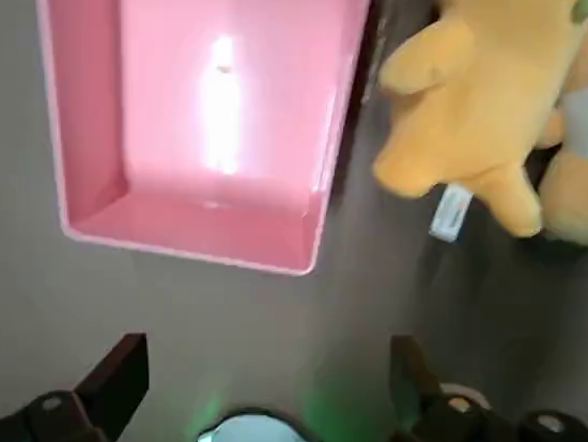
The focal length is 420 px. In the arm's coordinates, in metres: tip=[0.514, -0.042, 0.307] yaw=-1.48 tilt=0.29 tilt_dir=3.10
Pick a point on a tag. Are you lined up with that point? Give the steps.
Tag: at (449, 216)
Spot straight below the gripper: (301, 137)
Offset right in the image ≈ 0.126 m
Offset up in the image ≈ -0.037 m
Image right, in the arm's axes = (cos(yaw), sin(yaw)) = (cos(-1.48), sin(-1.48)) = (0.091, -0.996)
Image up, in the arm's axes = (-sin(yaw), cos(yaw)) = (0.996, 0.091)
Move = offset right × image right + offset up × image up = 0.126 × (0.091, -0.996) + (-0.037) × (0.996, 0.091) = (-0.025, -0.129) m
Target = tip + move = (0.514, -0.042) + (-0.025, -0.129) = (0.489, -0.171) m
Distance to move = √((-0.025)² + (-0.129)²) = 0.131 m
Lined up (within 0.02 m)? 0.131 ≥ 0.02, so no
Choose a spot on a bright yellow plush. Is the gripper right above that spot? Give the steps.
Bright yellow plush: at (474, 84)
Spot straight below the gripper: (301, 137)
Offset right in the image ≈ 0.133 m
Offset up in the image ≈ 0.068 m
Image right, in the arm's axes = (cos(yaw), sin(yaw)) = (cos(-1.48), sin(-1.48)) = (0.091, -0.996)
Image up, in the arm's axes = (-sin(yaw), cos(yaw)) = (0.996, 0.091)
Move = offset right × image right + offset up × image up = 0.133 × (0.091, -0.996) + 0.068 × (0.996, 0.091) = (0.080, -0.126) m
Target = tip + move = (0.514, -0.042) + (0.080, -0.126) = (0.594, -0.168) m
Distance to move = √(0.080² + (-0.126)²) = 0.149 m
Lined up (within 0.02 m)? 0.149 ≥ 0.02, so no
